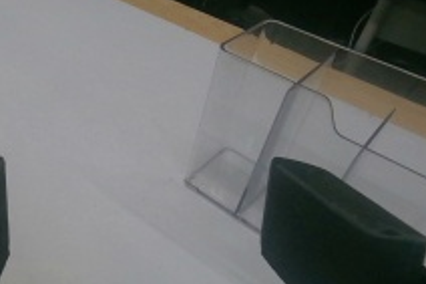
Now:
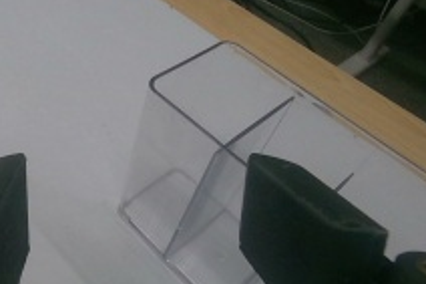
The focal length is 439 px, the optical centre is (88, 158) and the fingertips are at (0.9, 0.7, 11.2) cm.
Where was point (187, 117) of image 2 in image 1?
[260, 66]
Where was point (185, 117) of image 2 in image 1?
[259, 66]
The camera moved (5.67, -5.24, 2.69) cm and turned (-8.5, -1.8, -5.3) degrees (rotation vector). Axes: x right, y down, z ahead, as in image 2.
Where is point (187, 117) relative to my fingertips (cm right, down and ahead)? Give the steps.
In image 1: (260, 66)
Lens distortion: small
Corrected for the turn = (260, 66) rotated by (8.5, 1.8, 5.3) degrees = (295, 12)
Parallax in x = 295 - 187 = 108 px
Pixels from centre = 295 - 88 = 207 px
Depth = (focal length * move right - pixels from centre * move ahead) / parallax = (439 * 5.67 - 207 * 2.69) / 108 = (2489.13 - 556.83) / 108 = 1932.3 / 108 = 17.9 cm
Right of the camera = (x - centre x) * depth / focal length = (187 - 88) * 17.9 / 439 = 4.0 cm
Down from the camera = (y - centre y) * depth / focal length = (117 - 158) * 17.9 / 439 = -1.7 cm
Offset = (right, down, depth) - fingertips = (4.0, -1.7, 17.9) - (0.9, 0.7, 11.2) = (3.1, -2.4, 6.7) cm
Between the fingers? no
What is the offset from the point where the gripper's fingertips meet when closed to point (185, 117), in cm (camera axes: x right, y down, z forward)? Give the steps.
In image 1: (259, 66)
Lens distortion: small
Corrected for the turn = (259, 66) rotated by (8.5, 1.8, 5.3) degrees = (294, 12)
Parallax in x = 294 - 185 = 109 px
Pixels from centre = 294 - 88 = 206 px
Depth = (focal length * move right - pixels from centre * move ahead) / parallax = (439 * 5.67 - 206 * 2.69) / 109 = (2489.13 - 554.14) / 109 = 1934.99 / 109 = 17.8 cm
Right of the camera = (x - centre x) * depth / focal length = (185 - 88) * 17.8 / 439 = 3.9 cm
Down from the camera = (y - centre y) * depth / focal length = (117 - 158) * 17.8 / 439 = -1.7 cm
Offset = (right, down, depth) - fingertips = (3.9, -1.7, 17.8) - (0.9, 0.7, 11.2) = (3.0, -2.4, 6.6) cm
Between the fingers? no
